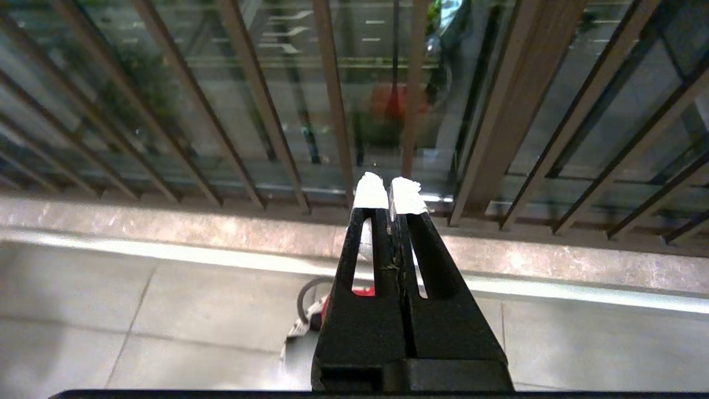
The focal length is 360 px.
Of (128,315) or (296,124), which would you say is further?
(128,315)

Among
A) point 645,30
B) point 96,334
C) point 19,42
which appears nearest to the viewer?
point 645,30

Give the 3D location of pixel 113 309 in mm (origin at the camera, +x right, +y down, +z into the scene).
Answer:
(-839, 388, 1236)

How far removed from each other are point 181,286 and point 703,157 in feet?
4.684

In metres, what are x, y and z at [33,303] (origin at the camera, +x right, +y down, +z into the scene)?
(-1.155, 0.382, 1.276)

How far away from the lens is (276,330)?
1.149 m

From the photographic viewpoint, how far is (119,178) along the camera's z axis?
99.9cm

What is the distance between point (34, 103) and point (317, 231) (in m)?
0.706

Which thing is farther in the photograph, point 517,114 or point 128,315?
point 128,315

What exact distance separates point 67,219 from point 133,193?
0.304 meters

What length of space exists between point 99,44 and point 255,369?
946mm

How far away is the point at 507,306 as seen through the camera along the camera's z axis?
112.1cm

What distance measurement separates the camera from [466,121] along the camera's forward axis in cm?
65.9

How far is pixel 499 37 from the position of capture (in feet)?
1.630

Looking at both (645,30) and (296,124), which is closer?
(645,30)

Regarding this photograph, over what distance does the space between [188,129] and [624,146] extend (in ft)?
2.876

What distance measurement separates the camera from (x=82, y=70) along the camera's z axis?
67.8 centimetres

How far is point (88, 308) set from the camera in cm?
124.7

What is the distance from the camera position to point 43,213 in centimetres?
117.8

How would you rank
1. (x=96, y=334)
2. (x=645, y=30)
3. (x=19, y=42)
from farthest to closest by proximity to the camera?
(x=96, y=334), (x=19, y=42), (x=645, y=30)

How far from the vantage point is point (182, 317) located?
119.9 centimetres

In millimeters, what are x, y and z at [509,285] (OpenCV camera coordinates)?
(480, 268, 1092)

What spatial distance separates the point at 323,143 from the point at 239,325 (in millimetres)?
733
